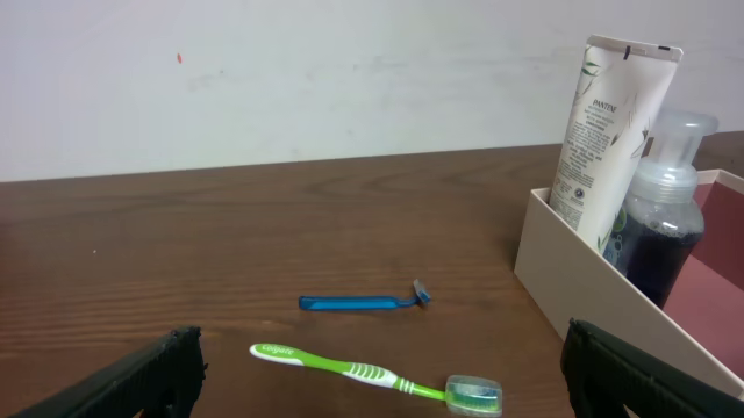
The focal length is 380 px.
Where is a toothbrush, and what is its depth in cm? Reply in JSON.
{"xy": [384, 374], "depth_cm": 26.9}
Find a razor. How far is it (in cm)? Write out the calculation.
Location: (363, 303)
Opposite edges: (299, 306), (427, 291)
Size in pixels = √((427 - 299)² + (306 - 291)²) = 129 px
True size ≈ 11.6 cm
Distance from the camera = focal length × true size / size in pixels = 380 × 11.6 / 129 = 34.2 cm
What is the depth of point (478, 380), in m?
0.261
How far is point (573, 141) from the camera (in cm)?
27.6
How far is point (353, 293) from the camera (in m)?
0.353
